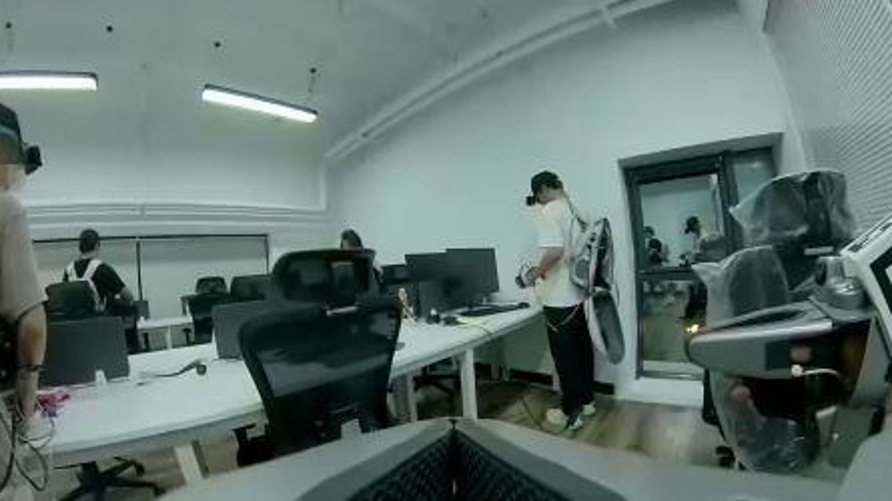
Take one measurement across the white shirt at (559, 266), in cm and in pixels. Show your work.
Physical size ≈ 66.0 cm
Edges: (558, 305), (561, 199)
Size in pixels = √((561 - 558)² + (305 - 199)²) = 106 px
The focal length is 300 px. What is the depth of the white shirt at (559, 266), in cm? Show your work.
Depth = focal length · physical size / size in pixels = 300 · 66.0 / 106 = 186.8 cm
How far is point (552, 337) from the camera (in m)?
1.864
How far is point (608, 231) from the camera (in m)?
1.750
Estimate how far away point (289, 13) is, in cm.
204.0
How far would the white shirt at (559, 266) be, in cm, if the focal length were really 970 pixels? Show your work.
Depth = focal length · physical size / size in pixels = 970 · 66.0 / 106 = 604.0 cm
